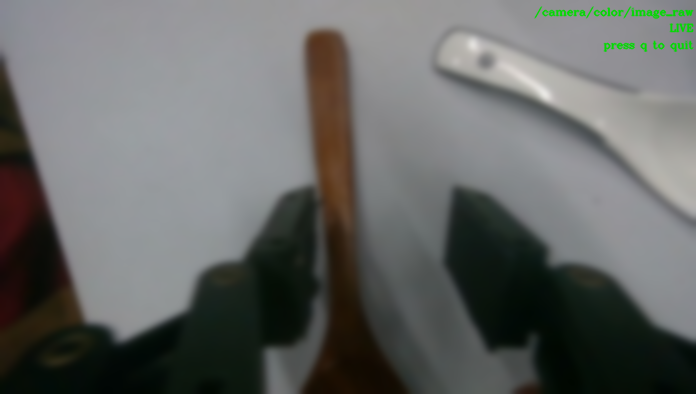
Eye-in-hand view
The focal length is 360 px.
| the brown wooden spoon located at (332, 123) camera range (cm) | 13 |
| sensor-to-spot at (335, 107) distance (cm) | 13 |
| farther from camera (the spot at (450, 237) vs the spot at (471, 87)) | spot at (471, 87) |
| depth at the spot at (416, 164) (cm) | 13 |
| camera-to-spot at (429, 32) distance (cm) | 15 |
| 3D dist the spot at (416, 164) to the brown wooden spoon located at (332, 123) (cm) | 3 |
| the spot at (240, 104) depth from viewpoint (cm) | 14 |
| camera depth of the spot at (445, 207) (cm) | 12 |
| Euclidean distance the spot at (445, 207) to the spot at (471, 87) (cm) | 5 |
